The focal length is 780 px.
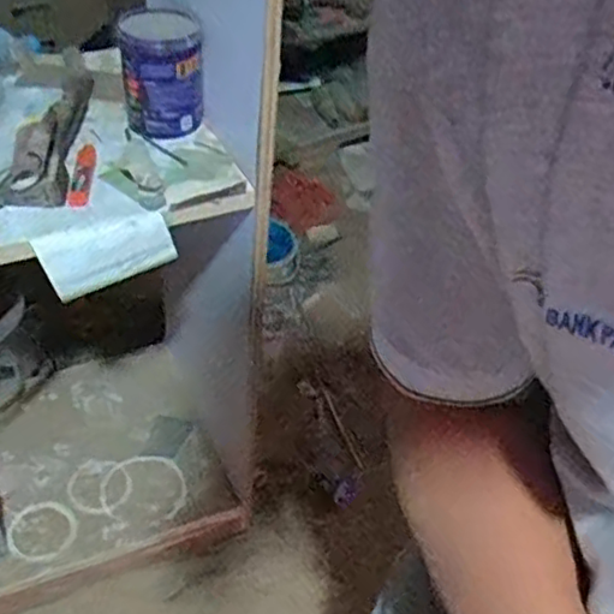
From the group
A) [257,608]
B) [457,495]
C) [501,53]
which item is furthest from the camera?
[257,608]

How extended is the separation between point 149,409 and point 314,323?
54.1cm

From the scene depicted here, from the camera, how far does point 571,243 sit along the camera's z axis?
0.929ft

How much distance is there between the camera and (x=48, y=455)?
1.551m

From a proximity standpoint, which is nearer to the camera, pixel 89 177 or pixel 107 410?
pixel 89 177

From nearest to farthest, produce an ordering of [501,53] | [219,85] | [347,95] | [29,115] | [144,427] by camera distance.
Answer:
1. [501,53]
2. [29,115]
3. [219,85]
4. [144,427]
5. [347,95]

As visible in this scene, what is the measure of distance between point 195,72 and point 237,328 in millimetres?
816

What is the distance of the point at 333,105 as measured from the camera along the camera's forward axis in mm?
2659

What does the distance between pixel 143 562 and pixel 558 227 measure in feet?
4.343

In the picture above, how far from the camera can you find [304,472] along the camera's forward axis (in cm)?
162.7

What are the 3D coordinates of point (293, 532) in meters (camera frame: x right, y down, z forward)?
(-0.026, 0.442, 1.525)

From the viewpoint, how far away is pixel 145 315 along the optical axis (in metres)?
1.758

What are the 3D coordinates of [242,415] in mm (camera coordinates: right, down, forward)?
(-139, 231, 1665)

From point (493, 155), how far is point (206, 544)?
1316 mm

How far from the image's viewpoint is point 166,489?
1511mm

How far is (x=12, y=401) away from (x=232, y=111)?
34.07 inches

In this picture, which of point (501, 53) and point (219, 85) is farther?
point (219, 85)

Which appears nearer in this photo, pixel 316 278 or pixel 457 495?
pixel 457 495

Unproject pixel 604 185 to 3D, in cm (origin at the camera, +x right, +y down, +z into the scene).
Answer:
(9.9, -4.0, 26.5)

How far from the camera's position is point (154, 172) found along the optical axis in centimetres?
100.9

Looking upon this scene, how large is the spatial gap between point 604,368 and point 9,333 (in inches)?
38.68

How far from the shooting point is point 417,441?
0.445 m

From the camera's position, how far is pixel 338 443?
66.54 inches
